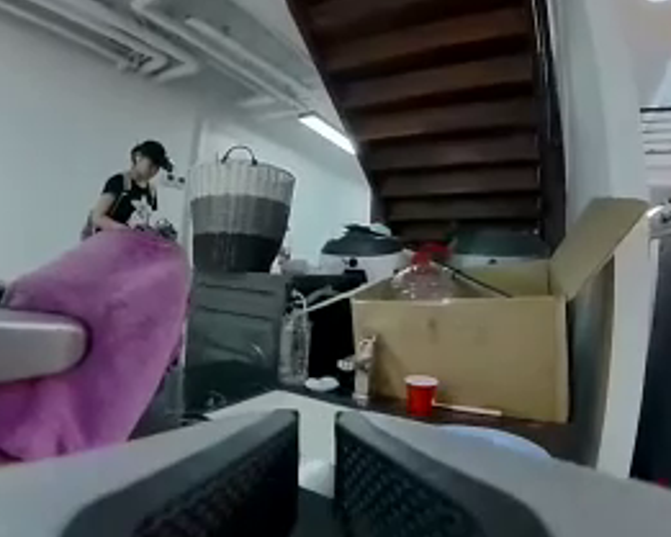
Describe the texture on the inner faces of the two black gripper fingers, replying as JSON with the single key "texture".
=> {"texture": "bumpy, grid-like"}
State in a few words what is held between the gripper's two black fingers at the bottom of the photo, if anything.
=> Nothing, they look empty
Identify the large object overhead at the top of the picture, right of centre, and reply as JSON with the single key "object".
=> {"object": "staircase"}
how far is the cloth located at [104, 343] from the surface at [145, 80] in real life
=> 10.2 ft
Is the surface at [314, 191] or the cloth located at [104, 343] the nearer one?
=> the cloth located at [104, 343]
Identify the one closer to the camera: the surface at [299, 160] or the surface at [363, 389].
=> the surface at [363, 389]
